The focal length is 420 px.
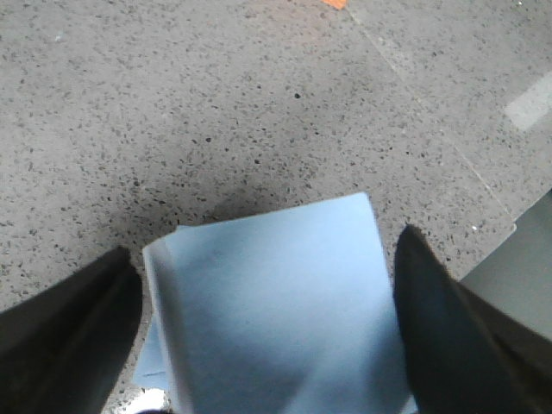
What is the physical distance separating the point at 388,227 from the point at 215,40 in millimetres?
148

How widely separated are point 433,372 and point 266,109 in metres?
0.18

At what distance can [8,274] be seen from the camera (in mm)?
207

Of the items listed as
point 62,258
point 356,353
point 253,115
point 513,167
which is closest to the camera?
point 356,353

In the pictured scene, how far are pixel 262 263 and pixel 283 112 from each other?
0.500 ft

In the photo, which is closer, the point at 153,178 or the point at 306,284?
the point at 306,284

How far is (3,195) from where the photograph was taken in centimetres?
21.4

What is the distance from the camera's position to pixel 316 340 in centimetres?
10.5

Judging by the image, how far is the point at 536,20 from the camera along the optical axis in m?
0.29

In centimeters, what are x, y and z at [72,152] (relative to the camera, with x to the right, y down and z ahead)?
(-10.7, -1.9, 22.3)

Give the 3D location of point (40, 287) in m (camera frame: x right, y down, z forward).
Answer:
(-0.115, 0.049, 0.208)

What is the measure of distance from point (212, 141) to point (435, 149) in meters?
0.13

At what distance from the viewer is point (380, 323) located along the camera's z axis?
0.10 metres

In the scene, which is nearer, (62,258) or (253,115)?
(62,258)

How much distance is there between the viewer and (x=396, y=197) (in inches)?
9.73

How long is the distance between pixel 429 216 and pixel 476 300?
0.585 feet

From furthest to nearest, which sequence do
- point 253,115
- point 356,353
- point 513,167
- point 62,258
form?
point 513,167 → point 253,115 → point 62,258 → point 356,353

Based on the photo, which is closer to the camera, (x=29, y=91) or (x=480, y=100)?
(x=29, y=91)

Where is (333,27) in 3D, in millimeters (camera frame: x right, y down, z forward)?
(35, -99, 263)

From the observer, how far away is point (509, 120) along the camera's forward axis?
27.0 centimetres

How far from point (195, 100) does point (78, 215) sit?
8.7 centimetres

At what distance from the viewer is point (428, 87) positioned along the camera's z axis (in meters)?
0.27

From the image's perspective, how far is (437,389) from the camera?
8.1cm
